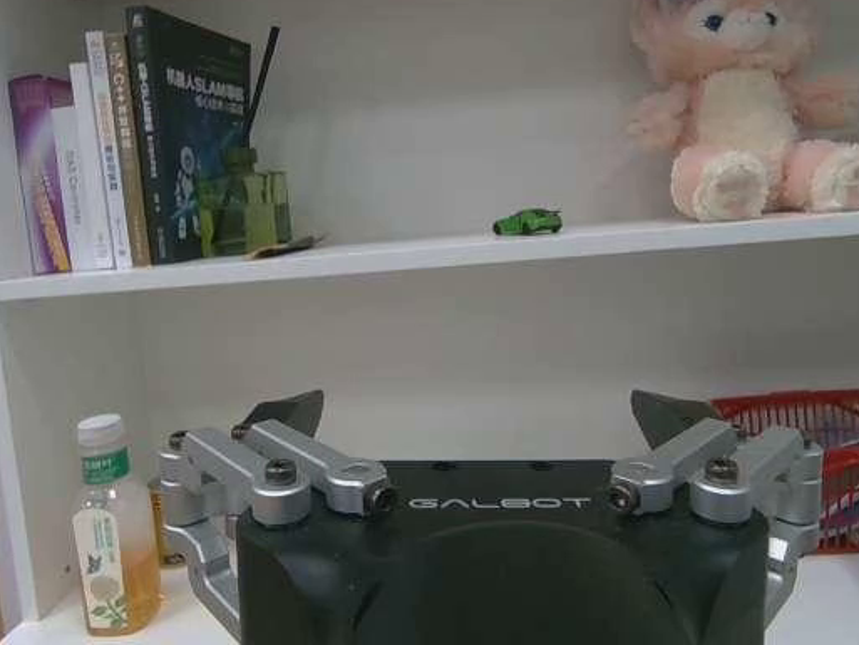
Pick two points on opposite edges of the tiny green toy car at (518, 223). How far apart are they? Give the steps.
True size ~ 7.0 cm
Edge pixels: (492, 227), (559, 218)
Size in pixels = sqrt((559 - 492)**2 + (227 - 218)**2) = 68 px
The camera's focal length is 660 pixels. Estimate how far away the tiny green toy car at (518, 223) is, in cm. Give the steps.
Depth = focal length * true size / size in pixels = 660 * 7.0 / 68 = 67.9 cm
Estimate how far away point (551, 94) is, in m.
0.80
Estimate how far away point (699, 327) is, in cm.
81.0
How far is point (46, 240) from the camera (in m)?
0.69
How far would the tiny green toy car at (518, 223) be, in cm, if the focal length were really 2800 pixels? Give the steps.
Depth = focal length * true size / size in pixels = 2800 * 7.0 / 68 = 288.2 cm
